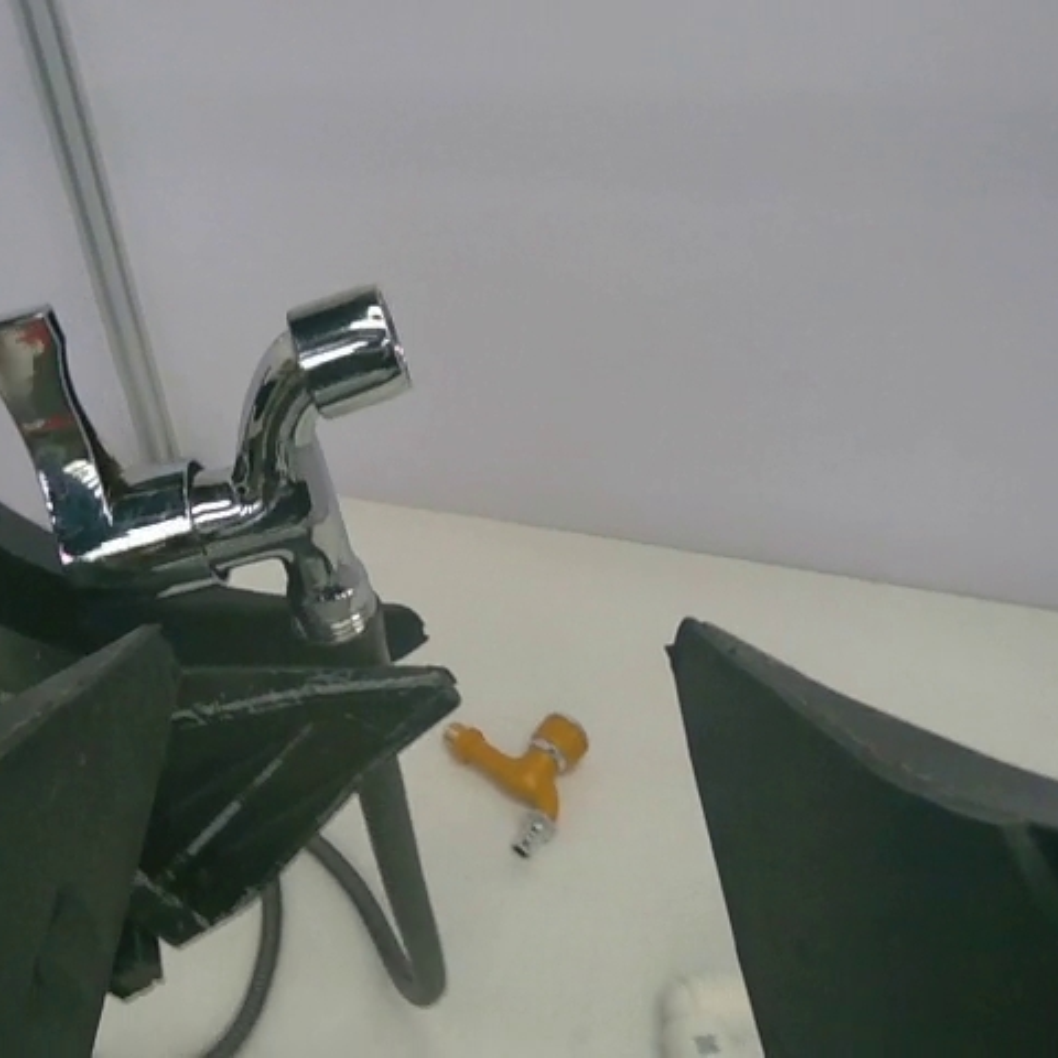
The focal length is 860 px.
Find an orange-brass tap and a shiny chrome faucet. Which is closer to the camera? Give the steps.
Orange-brass tap: pixel (525, 776), depth ≈ 61.1 cm
Shiny chrome faucet: pixel (162, 530), depth ≈ 17.2 cm
Comparison: 17.2 < 61.1
Answer: shiny chrome faucet
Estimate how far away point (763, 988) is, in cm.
11.1
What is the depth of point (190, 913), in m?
0.19
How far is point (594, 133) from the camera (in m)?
0.65
